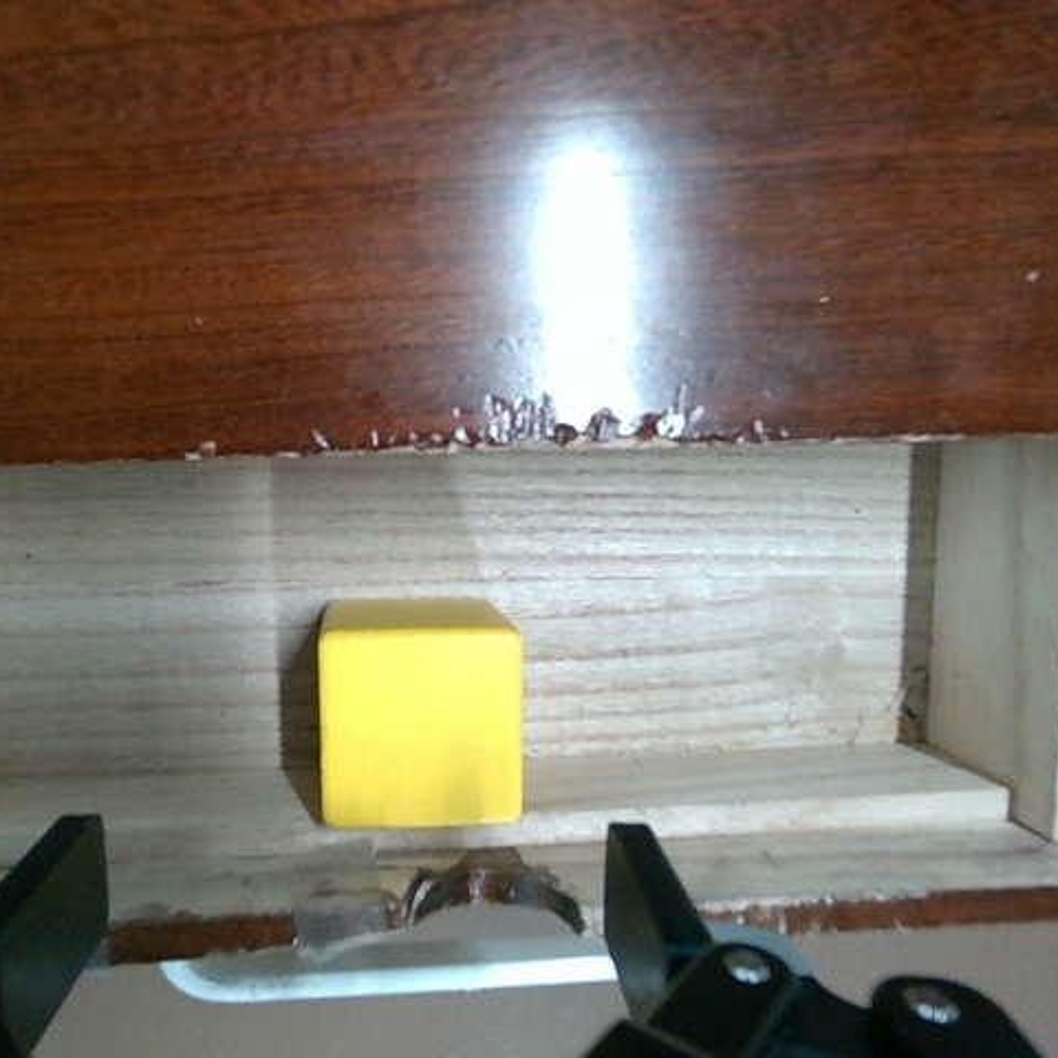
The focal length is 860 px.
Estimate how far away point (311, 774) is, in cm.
24.8
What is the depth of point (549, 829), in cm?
22.4
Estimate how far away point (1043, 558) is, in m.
0.23
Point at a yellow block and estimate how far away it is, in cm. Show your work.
Location: (422, 673)
Edges: (322, 714), (521, 714)
Size in the image = 521 - 322 = 199 px
Actual size ~ 4.9 cm
Depth = focal length * actual size / size in the image = 860 * 4.9 / 199 = 21.2 cm
